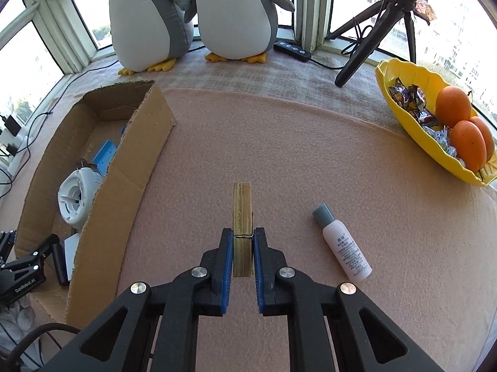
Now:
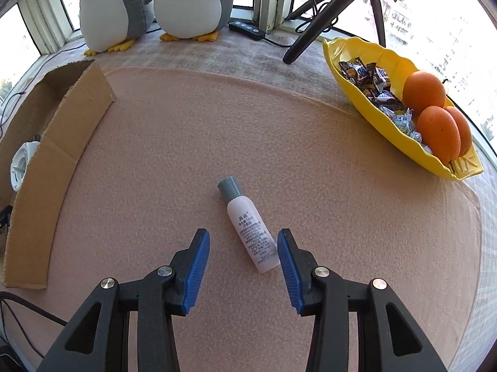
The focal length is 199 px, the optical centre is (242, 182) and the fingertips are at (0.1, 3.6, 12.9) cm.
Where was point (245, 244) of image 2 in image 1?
[341, 261]
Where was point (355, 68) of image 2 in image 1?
[401, 92]
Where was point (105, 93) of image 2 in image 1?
[166, 117]
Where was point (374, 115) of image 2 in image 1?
[422, 137]
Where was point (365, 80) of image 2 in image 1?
[409, 103]
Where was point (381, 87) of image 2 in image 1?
[422, 107]
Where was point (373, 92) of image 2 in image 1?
[415, 113]
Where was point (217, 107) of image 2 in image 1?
[291, 134]
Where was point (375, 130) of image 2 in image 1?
[422, 150]
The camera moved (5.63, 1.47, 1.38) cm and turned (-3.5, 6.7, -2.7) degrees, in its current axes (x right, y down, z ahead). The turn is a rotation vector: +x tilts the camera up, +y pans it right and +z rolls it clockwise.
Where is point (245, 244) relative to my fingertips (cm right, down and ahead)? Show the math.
Same point in image 1: (341, 261)
Lens distortion: too large to triangulate
Estimated depth ≈ 12.7 cm
Right of the camera = (x - centre x) × depth / focal length = (245 - 242) × 12.7 / 199 = 0.2 cm
Down from the camera = (y - centre y) × depth / focal length = (244 - 182) × 12.7 / 199 = 4.0 cm
From the fingertips = (right, down, depth) - fingertips = (0.2, 4.0, 12.7) - (0.1, 3.6, 12.9) = (0.1, 0.4, -0.2) cm
Between the fingers? yes
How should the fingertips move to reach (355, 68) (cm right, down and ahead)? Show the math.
Same point in image 1: (401, 92)
Lens distortion: large, but it mostly cancels out here
Without the rotation = (401, 92) rotated by (3.5, -6.7, 2.7) degrees = (374, 92)
Parallax in y = 92 - 68 = 24 px
Pixels from centre = 92 - 182 = -90 px
Depth = (focal length × move down - pixels from centre × move ahead) / parallax = (199 × 1.47 - (-90) × 1.38) / 24 = (292.53 - (-124.2)) / 24 = 416.73 / 24 = 17.4 cm
Right of the camera ≈ 13.0 cm
Down from the camera ≈ -13.1 cm
From the fingertips = (right, down, depth) - fingertips = (13.0, -13.1, 17.4) - (0.1, 3.6, 12.9) = (12.9, -16.7, 4.5) cm
Between the fingers? no
